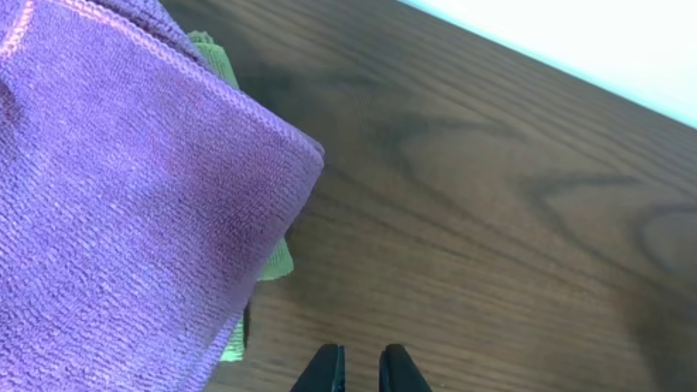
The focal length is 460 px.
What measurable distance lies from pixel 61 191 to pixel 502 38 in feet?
0.988

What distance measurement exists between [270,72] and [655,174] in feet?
0.981

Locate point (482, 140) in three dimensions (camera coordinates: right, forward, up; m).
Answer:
(0.091, 0.309, 0.037)

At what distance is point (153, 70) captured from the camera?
0.523 feet

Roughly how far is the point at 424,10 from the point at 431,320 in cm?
21.2

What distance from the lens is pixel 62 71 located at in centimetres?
16.2

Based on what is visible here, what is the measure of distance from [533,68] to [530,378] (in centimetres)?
21.6

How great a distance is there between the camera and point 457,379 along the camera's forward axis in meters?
0.267

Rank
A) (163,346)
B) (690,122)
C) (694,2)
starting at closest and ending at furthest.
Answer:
(163,346)
(694,2)
(690,122)

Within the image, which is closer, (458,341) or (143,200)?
(143,200)

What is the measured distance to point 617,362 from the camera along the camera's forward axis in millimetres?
301

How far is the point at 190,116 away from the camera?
15.9 cm

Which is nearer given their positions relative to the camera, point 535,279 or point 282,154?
point 282,154

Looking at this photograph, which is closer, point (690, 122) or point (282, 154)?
point (282, 154)

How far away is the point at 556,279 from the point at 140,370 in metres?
0.257

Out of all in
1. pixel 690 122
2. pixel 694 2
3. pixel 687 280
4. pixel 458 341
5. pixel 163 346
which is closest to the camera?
pixel 163 346

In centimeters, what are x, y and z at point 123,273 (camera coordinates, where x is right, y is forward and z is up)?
(-7.1, 14.7, -2.5)

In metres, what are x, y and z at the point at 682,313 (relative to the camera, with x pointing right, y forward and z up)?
(0.246, 0.327, -0.086)

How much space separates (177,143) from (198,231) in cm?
3.2

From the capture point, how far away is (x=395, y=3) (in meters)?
0.312

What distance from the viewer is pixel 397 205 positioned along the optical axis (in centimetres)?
28.0

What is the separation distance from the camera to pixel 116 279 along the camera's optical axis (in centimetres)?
14.6

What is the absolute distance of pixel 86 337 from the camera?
142 mm
